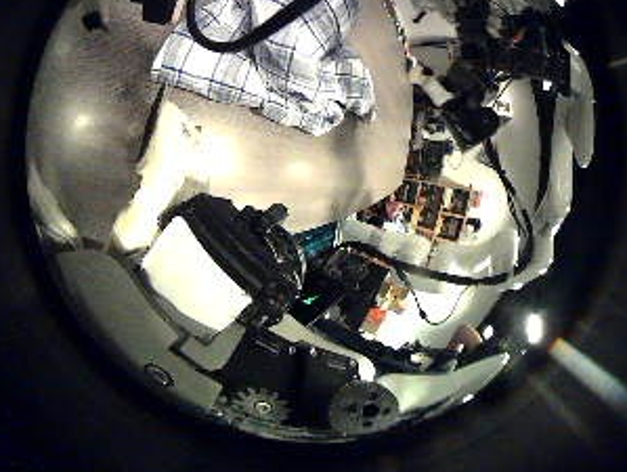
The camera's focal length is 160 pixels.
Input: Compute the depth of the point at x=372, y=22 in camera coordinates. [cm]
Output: about 15.1 centimetres
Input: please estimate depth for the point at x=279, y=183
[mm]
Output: about 229 millimetres
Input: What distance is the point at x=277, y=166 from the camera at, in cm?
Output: about 21.2 centimetres
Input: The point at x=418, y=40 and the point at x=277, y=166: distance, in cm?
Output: about 280.6 centimetres
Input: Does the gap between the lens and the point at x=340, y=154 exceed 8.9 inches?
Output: yep
